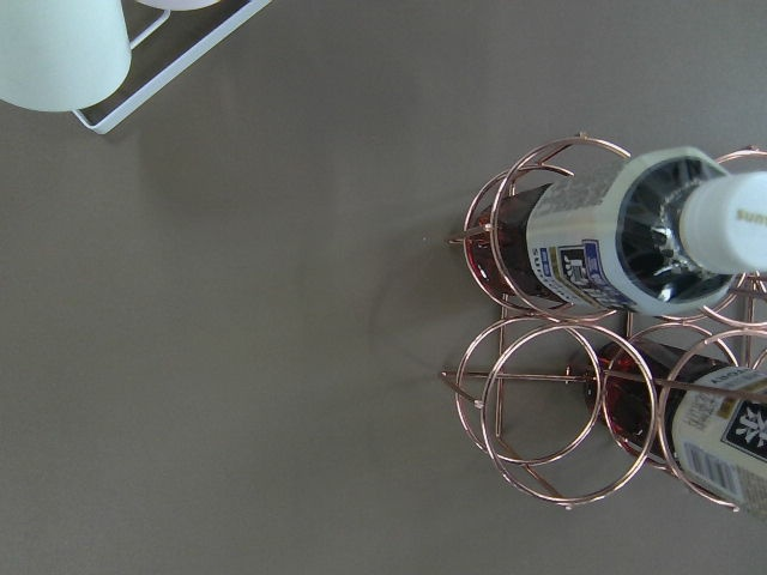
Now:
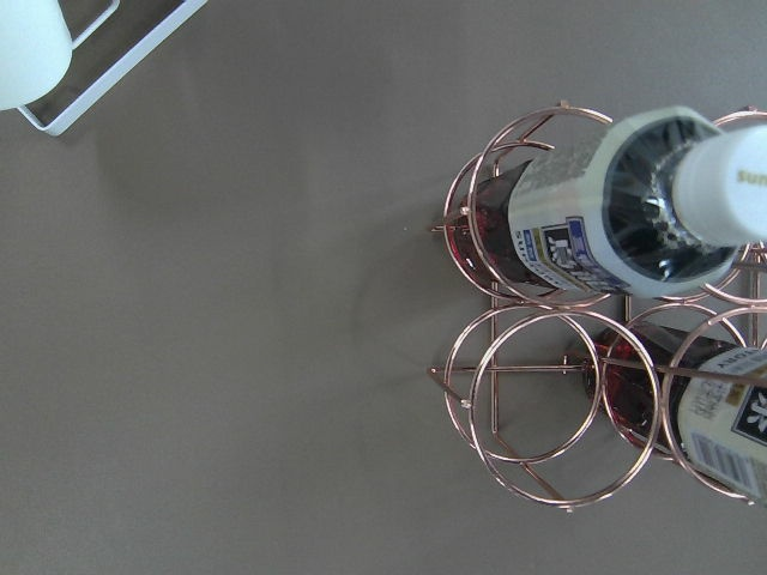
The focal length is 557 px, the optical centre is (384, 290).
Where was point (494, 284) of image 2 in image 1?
[505, 296]
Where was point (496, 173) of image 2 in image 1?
[513, 192]
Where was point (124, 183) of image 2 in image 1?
[163, 183]
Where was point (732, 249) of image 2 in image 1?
[730, 276]
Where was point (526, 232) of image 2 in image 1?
[543, 250]
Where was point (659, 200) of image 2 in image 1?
[667, 230]
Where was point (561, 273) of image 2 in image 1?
[573, 289]
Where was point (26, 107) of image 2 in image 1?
[80, 110]
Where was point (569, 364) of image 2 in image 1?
[572, 375]
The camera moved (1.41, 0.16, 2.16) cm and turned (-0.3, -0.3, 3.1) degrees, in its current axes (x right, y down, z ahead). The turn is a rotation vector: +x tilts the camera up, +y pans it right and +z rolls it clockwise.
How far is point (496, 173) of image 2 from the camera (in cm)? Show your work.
Match in image 1: (513, 192)
Lens distortion: small
Corrected for the turn = (513, 192) rotated by (0.3, 0.3, -3.1) degrees = (511, 182)
Disparity in x = 511 - 496 = 15 px
Pixels from centre = 511 - 384 = 127 px
Depth = (focal length * move right - pixels from centre * move ahead) / disparity = (557 * 1.41 - 127 * 2.16) / 15 = (785.37 - 274.32) / 15 = 511.05 / 15 = 34.1 cm
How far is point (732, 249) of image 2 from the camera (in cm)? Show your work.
Match in image 1: (730, 276)
Lens distortion: small
Corrected for the turn = (730, 276) rotated by (0.3, 0.3, -3.1) degrees = (733, 254)
Disparity in y = 254 - 249 = 5 px, too small to triangulate
Estimated depth: about 17.9 cm
